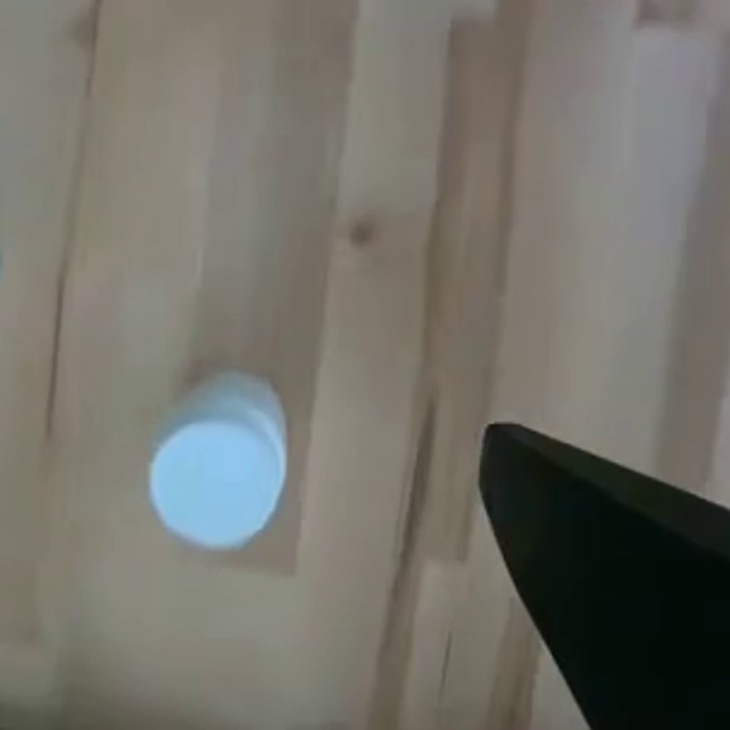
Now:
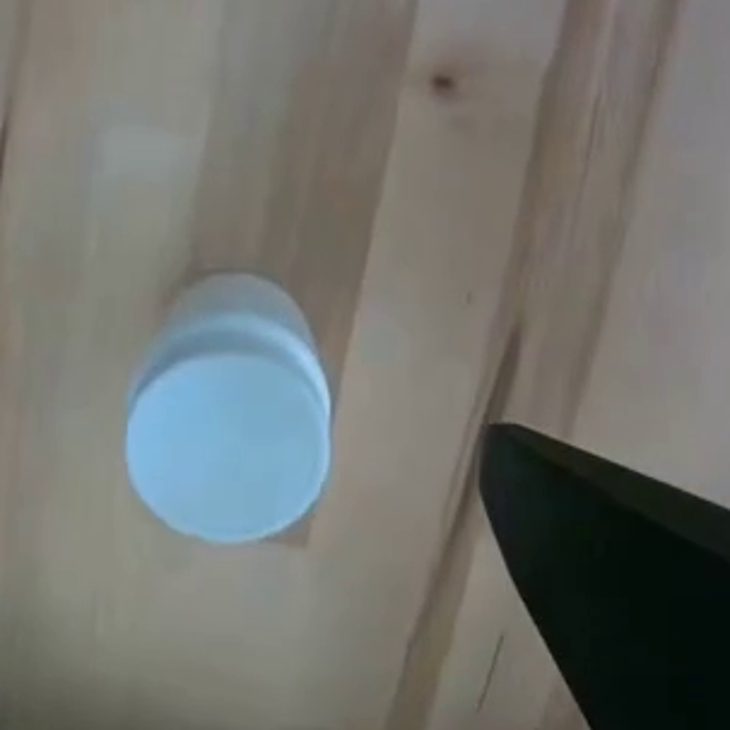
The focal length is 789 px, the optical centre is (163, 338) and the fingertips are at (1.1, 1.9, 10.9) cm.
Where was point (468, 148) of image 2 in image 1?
[382, 277]
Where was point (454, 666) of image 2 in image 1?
[416, 664]
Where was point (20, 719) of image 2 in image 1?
[84, 726]
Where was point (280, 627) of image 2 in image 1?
[279, 639]
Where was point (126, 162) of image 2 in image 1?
[145, 300]
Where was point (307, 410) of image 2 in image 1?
[267, 465]
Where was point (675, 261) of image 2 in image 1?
[538, 348]
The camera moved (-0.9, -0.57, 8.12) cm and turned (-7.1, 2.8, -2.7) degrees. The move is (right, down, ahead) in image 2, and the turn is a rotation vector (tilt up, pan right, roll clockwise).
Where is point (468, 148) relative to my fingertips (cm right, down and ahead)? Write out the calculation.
In image 1: (382, 277)
Lens distortion: small
With the camera's turn undone = (382, 277) rotated by (7.1, -2.8, 2.7) degrees = (349, 188)
Disparity in x = 349 - 468 = -119 px
Pixels from centre = 349 - 163 = 186 px
Depth = (focal length * move right - pixels from centre * move ahead) / disparity = (789 * (-0.9) - 186 * 8.12) / (-119) = (-710.1 - 1510.32) / (-119) = -2220.42 / (-119) = 18.7 cm
Right of the camera = (x - centre x) * depth / focal length = (468 - 163) * 18.7 / 789 = 7.2 cm
Down from the camera = (y - centre y) * depth / focal length = (148 - 338) * 18.7 / 789 = -4.5 cm
From the fingertips = (right, down, depth) - fingertips = (7.2, -4.5, 18.7) - (1.1, 1.9, 10.9) = (6.1, -6.4, 7.8) cm
Is that point where the fingertips would close? no
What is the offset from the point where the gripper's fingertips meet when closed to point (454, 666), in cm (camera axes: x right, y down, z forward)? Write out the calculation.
In image 1: (416, 664)
Lens distortion: small
With the camera's turn undone = (416, 664) rotated by (7.1, -2.8, 2.7) degrees = (352, 561)
Disparity in y = 561 - 666 = -105 px
Pixels from centre = 561 - 338 = 223 px
Depth = (focal length * move down - pixels from centre * move ahead) / disparity = (789 * (-0.57) - 223 * 8.12) / (-105) = (-449.73 - 1810.76) / (-105) = -2260.49 / (-105) = 21.5 cm
Right of the camera = (x - centre x) * depth / focal length = (454 - 163) * 21.5 / 789 = 7.9 cm
Down from the camera = (y - centre y) * depth / focal length = (666 - 338) * 21.5 / 789 = 8.9 cm
From the fingertips = (right, down, depth) - fingertips = (7.9, 8.9, 21.5) - (1.1, 1.9, 10.9) = (6.8, 7.0, 10.6) cm
Is that point where the fingertips would close? no
